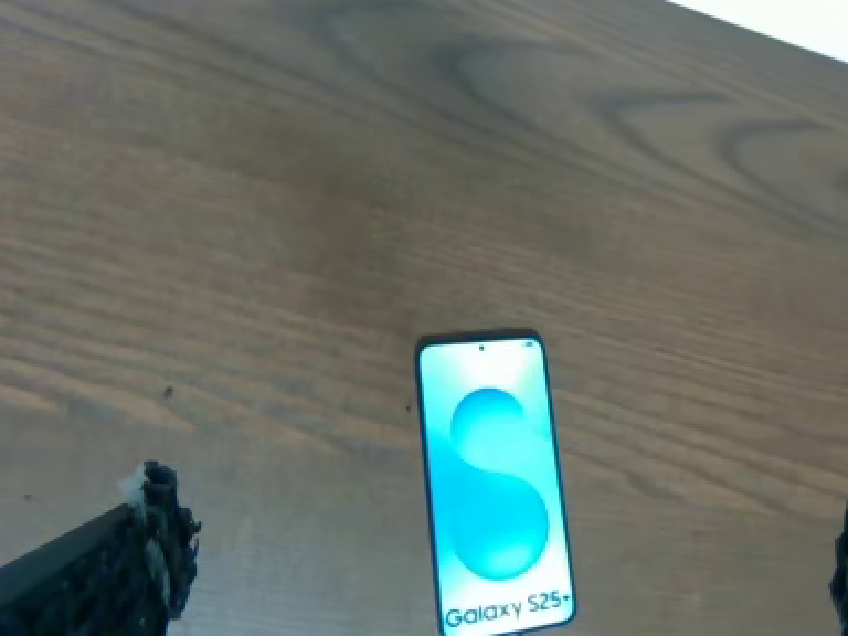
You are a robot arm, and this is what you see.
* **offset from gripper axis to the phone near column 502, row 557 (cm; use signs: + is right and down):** (-1.0, 22.4)
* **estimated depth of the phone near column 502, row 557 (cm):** 38.3
